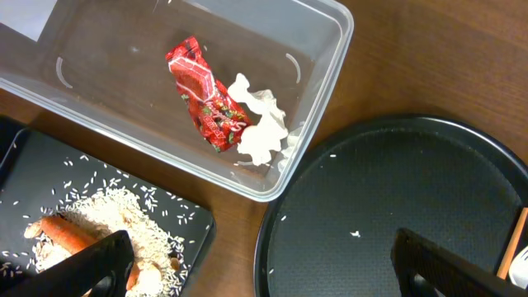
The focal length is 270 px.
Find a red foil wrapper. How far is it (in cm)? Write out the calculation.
Location: (219, 116)
Edge pixels: (173, 48), (235, 142)
Apparent size = sqrt((235 - 173)^2 + (142 - 48)^2) = 113 px
Actual size ≈ 12.9 cm
Depth = focal length * actual size / apparent size = 270 * 12.9 / 113 = 30.8 cm
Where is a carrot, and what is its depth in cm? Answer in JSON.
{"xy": [64, 233], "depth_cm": 29.0}
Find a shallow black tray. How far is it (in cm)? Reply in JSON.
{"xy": [413, 172], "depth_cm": 32.5}
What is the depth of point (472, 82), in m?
0.337
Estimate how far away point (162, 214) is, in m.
0.311
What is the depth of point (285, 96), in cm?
32.5
